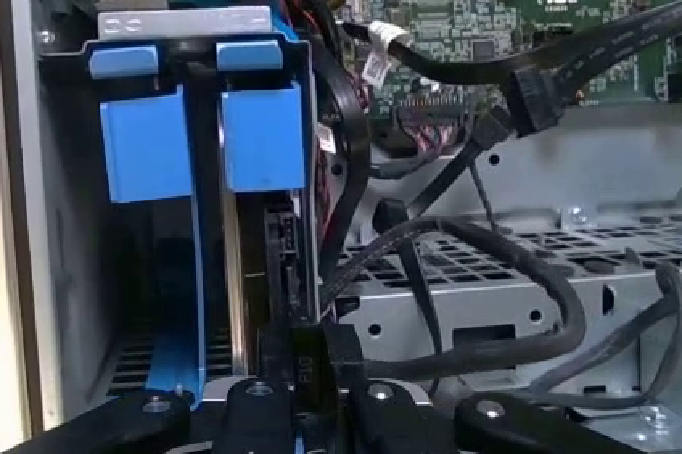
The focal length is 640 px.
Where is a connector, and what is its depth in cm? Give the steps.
Pixel: (531, 92)
Endpoints: (523, 67), (542, 131)
Apparent size = √((542 - 523)² + (131 - 67)²) = 67 px
Actual size ≈ 1.4 cm
Distance from the camera = focal length × actual size / apparent size = 640 × 1.4 / 67 = 13.4 cm
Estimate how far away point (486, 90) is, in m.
0.306
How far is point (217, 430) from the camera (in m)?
0.113
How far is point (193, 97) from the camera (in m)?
0.175
